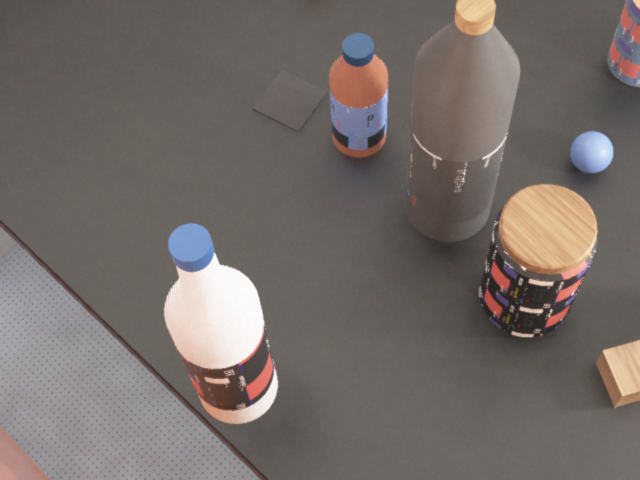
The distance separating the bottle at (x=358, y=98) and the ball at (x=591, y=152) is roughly 24.6 centimetres.
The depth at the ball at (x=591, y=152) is 104.0 centimetres.
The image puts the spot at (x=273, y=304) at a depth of 102.0 centimetres.
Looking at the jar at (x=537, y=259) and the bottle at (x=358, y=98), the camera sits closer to the jar.
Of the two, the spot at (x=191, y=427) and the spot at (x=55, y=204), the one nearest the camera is the spot at (x=55, y=204).
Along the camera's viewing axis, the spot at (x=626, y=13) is 105.0 centimetres out.
